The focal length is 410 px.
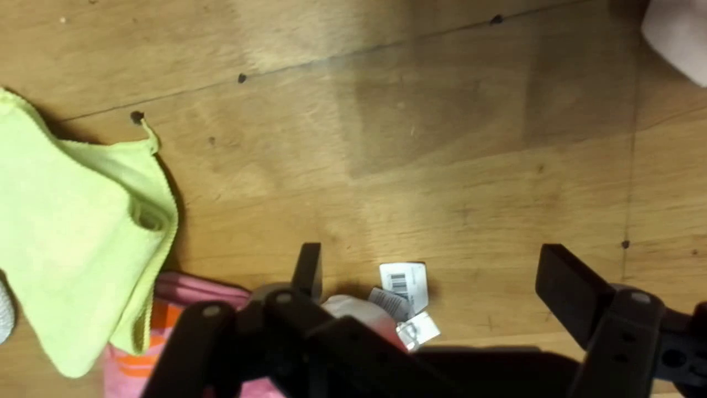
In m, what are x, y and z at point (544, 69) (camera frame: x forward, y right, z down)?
(0.218, 0.102, -0.071)

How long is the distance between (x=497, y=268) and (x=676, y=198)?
0.371 feet

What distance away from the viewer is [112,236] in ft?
0.874

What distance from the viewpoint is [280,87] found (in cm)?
24.0

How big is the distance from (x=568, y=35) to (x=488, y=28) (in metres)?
0.041

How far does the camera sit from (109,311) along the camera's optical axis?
0.280 m

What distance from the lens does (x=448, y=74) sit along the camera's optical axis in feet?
0.739

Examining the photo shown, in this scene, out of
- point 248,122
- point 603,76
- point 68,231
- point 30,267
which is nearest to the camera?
point 603,76

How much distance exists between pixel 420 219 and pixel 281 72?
0.128 m

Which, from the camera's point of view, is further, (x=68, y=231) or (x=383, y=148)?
(x=68, y=231)

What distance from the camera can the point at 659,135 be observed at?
0.228 m

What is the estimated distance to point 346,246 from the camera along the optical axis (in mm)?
290

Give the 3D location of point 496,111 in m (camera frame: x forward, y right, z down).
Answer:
(0.232, 0.081, -0.051)

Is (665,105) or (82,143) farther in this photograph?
(82,143)

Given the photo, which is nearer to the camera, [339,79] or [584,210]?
[339,79]

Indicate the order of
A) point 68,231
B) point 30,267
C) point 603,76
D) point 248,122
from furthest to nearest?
1. point 30,267
2. point 68,231
3. point 248,122
4. point 603,76

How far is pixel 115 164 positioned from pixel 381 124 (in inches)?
6.93

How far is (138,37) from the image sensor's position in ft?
0.771

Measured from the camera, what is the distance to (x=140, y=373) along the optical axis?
31.7 cm

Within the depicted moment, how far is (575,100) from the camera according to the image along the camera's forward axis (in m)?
0.224

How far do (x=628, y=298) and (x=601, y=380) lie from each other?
0.052 m

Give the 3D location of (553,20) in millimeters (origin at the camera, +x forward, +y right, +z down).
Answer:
(207, 101, -93)

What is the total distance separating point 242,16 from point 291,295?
17.3 cm
